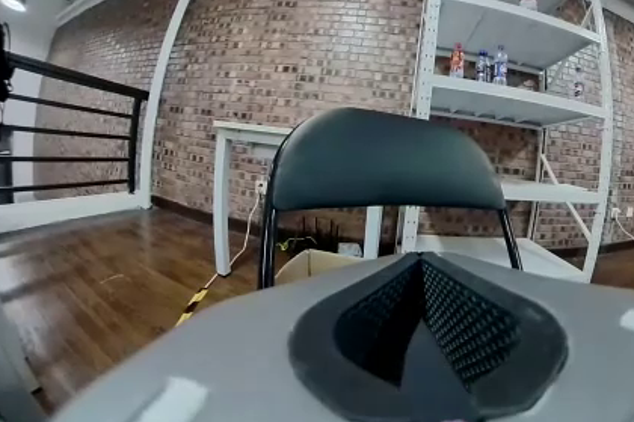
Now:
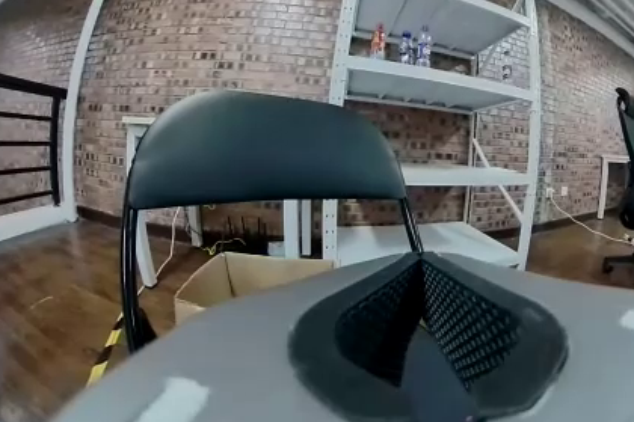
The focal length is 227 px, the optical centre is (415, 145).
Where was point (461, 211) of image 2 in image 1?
[525, 227]
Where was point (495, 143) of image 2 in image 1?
[563, 160]
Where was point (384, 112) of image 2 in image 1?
[455, 126]
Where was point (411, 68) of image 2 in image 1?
[486, 85]
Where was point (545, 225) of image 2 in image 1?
[608, 247]
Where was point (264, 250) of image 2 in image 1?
[335, 250]
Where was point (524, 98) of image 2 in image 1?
[595, 115]
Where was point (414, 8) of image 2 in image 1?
[488, 27]
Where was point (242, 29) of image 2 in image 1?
[321, 46]
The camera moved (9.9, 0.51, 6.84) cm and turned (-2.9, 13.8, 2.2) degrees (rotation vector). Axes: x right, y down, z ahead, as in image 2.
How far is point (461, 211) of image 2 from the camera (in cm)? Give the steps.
Match in image 1: (525, 227)
Lens distortion: too large to triangulate
Depth ≈ 162.1 cm
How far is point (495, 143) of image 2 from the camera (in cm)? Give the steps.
Match in image 1: (563, 160)
Lens distortion: too large to triangulate
Depth ≈ 176.4 cm
